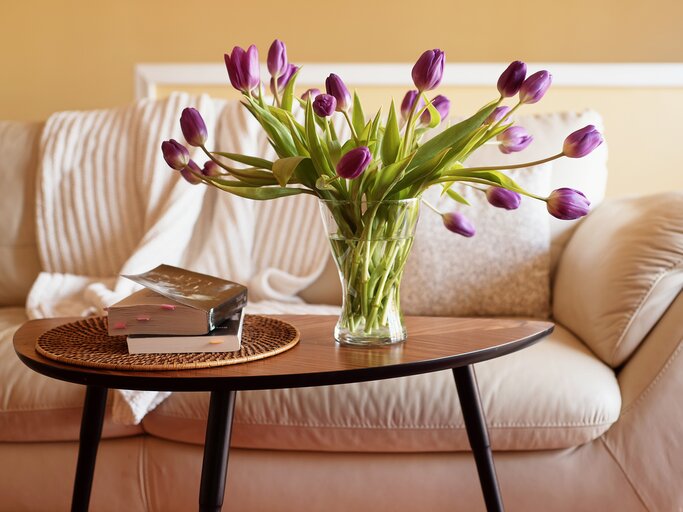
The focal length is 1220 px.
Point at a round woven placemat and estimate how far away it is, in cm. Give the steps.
Pixel: (118, 357)
Opposite edges: (36, 349), (298, 341)
Apparent size = sqrt((298 - 36)**2 + (349 - 341)**2) = 262 px
Physical size ~ 36.8 cm
Depth = focal length * physical size / apparent size = 1220 * 36.8 / 262 = 171.4 cm
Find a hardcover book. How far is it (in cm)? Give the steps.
Pixel: (176, 303)
Opposite edges: (108, 312), (246, 294)
Apparent size = sqrt((246 - 108)**2 + (312 - 294)**2) = 139 px
Physical size ~ 19.1 cm
Depth = focal length * physical size / apparent size = 1220 * 19.1 / 139 = 167.6 cm
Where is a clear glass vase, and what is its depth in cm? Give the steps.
Pixel: (370, 266)
Opposite edges: (370, 202), (370, 346)
Apparent size = 346 - 202 = 144 px
Physical size ~ 20.2 cm
Depth = focal length * physical size / apparent size = 1220 * 20.2 / 144 = 171.1 cm
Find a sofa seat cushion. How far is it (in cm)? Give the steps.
Pixel: (423, 406)
Opposite edges: (147, 430), (619, 394)
Apparent size = sqrt((619 - 147)**2 + (430 - 394)**2) = 473 px
Physical size ~ 80.9 cm
Depth = focal length * physical size / apparent size = 1220 * 80.9 / 473 = 208.7 cm
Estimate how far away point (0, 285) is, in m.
2.790
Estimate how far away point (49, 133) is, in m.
2.838
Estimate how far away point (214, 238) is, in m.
2.721
